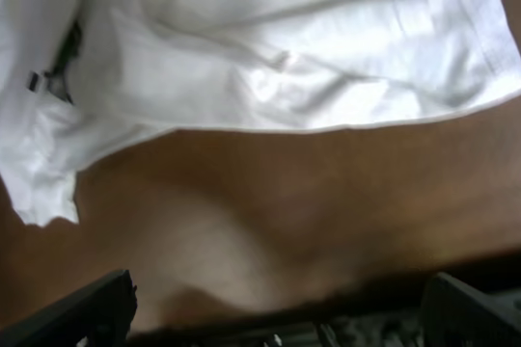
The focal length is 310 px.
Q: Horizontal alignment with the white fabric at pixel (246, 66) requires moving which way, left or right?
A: left
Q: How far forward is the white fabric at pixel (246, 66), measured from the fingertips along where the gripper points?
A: 0.221 metres
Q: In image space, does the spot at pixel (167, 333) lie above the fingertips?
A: no
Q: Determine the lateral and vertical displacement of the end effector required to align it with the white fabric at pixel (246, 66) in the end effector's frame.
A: left 0.030 metres / up 0.042 metres
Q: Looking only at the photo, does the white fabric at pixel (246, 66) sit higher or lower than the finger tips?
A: higher
